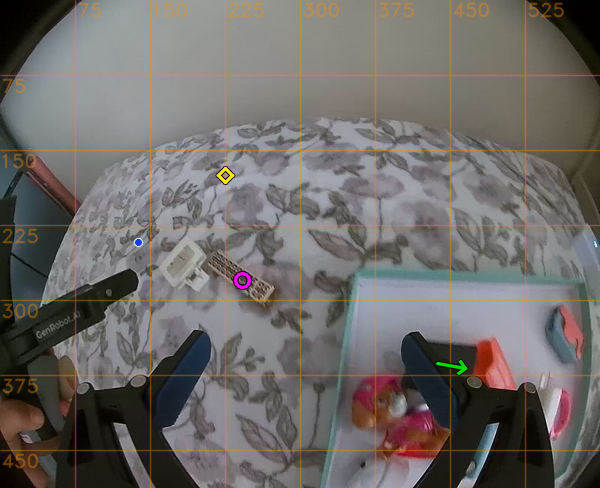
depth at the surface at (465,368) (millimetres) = 123
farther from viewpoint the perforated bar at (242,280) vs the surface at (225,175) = surface at (225,175)
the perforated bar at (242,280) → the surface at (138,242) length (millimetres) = 225
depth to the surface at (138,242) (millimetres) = 296
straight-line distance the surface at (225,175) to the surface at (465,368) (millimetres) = 357
